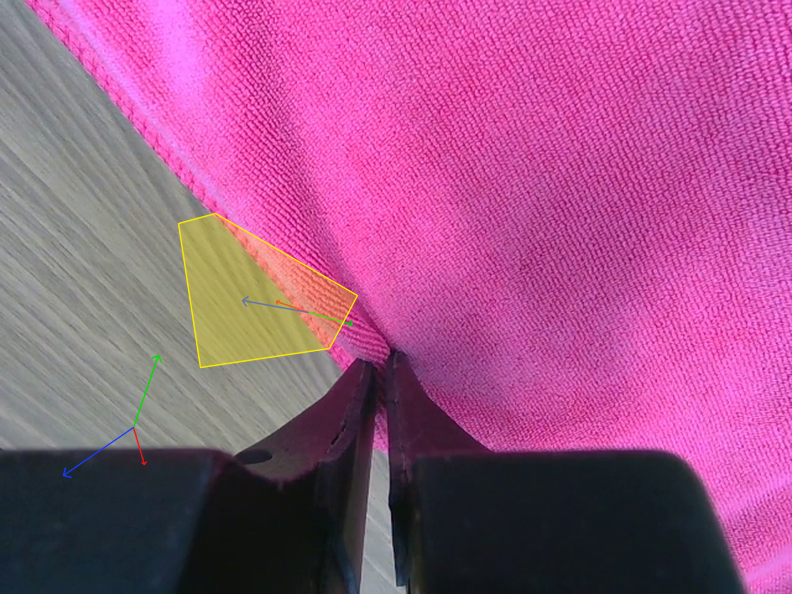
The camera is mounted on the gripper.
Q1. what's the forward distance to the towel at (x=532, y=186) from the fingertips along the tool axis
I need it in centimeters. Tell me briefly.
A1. About 0.9 cm, forward only.

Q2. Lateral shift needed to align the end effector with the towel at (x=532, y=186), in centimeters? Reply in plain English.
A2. 3.5 cm to the right to line up with the towel at (x=532, y=186).

